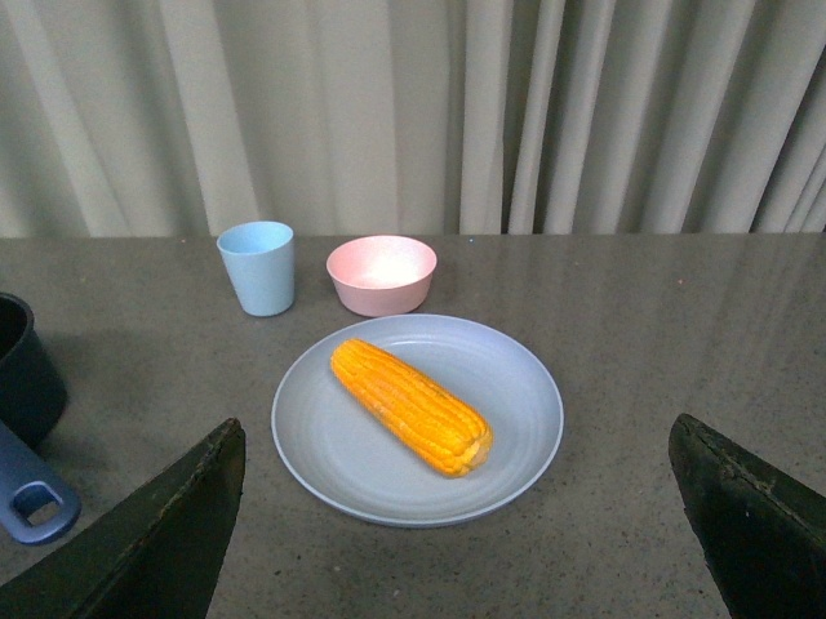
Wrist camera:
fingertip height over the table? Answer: I'd estimate 22.9 centimeters.
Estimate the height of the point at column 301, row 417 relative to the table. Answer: It's 1.6 centimeters up.
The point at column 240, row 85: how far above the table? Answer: It's 19.7 centimeters up.
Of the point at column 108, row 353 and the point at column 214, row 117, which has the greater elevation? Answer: The point at column 214, row 117 is higher.
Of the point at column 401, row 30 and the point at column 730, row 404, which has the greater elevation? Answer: It's the point at column 401, row 30.
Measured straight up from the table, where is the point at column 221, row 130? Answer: It's 14.8 centimeters up.
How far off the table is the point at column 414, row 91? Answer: It's 18.6 centimeters up.
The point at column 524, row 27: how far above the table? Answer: Its height is 25.4 centimeters.
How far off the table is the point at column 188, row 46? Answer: Its height is 24.0 centimeters.
